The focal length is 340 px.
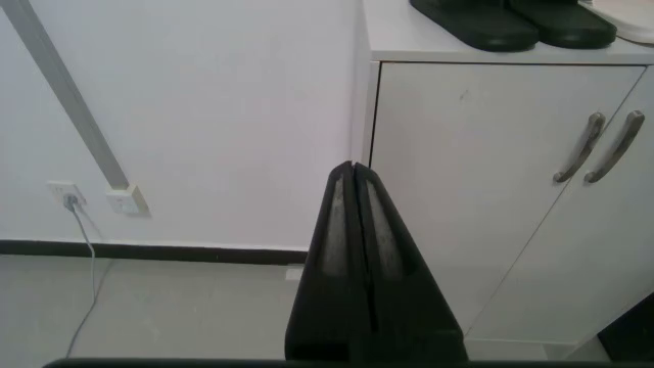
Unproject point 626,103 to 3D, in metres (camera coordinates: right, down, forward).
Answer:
(0.335, -0.094, 0.355)

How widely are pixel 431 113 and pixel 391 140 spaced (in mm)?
53

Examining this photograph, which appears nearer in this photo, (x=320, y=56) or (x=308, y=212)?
(x=320, y=56)

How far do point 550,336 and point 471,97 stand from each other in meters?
0.712

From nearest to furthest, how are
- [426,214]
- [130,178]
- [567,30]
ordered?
[567,30]
[426,214]
[130,178]

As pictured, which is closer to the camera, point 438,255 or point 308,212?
point 438,255

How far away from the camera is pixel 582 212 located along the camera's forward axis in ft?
1.543

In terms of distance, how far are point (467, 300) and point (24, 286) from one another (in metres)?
1.280

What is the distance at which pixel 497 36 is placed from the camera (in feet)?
1.029

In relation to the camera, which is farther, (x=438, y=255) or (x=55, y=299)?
(x=55, y=299)

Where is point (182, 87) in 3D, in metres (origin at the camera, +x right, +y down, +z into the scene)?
(-0.293, -0.211, 0.683)

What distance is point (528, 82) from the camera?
0.338 m

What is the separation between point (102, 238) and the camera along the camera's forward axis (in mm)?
1038

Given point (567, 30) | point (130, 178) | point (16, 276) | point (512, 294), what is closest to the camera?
point (567, 30)

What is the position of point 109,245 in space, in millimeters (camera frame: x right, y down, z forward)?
(-681, 181, 1047)

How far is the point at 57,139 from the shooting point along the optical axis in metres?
0.784

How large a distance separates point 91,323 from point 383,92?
1.072 meters

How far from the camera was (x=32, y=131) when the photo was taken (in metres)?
0.769

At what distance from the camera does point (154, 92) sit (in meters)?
0.692

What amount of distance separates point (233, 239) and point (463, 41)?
0.859 metres

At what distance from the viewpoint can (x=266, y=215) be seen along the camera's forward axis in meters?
0.935

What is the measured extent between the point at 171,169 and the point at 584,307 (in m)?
0.973

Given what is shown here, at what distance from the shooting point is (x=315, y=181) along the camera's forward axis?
2.756 ft
